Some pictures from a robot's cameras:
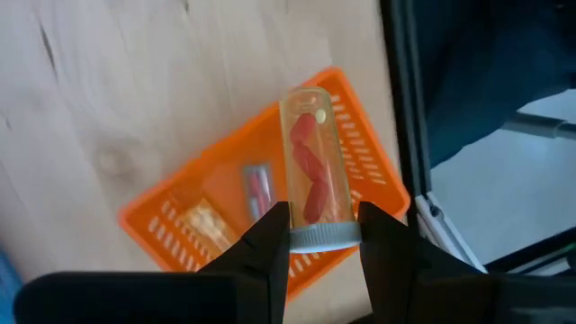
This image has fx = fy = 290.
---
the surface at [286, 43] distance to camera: 22.8 centimetres
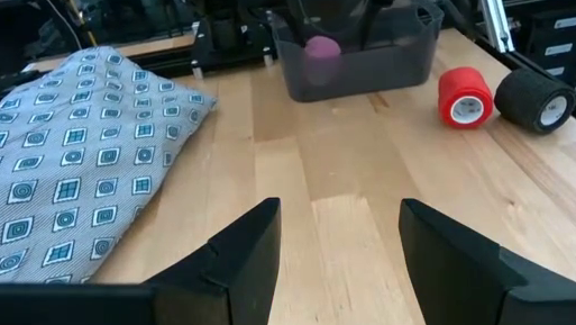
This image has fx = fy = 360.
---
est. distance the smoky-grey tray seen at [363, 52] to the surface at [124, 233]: 31.6 centimetres
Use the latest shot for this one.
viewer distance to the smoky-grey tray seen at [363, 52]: 42.1 centimetres
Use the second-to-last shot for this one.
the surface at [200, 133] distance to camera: 21.7 centimetres
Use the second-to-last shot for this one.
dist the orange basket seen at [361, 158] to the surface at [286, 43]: 10.6 centimetres
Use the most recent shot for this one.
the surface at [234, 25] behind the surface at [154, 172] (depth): 17.8 centimetres
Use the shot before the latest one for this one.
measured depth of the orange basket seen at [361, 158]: 22.2 centimetres
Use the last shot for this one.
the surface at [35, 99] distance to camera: 37.3 centimetres
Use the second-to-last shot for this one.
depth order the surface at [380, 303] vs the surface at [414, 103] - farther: the surface at [414, 103]
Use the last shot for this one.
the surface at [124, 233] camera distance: 33.1 centimetres
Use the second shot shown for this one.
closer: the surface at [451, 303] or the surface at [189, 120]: the surface at [451, 303]
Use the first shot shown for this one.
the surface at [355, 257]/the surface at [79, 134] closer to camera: the surface at [79, 134]
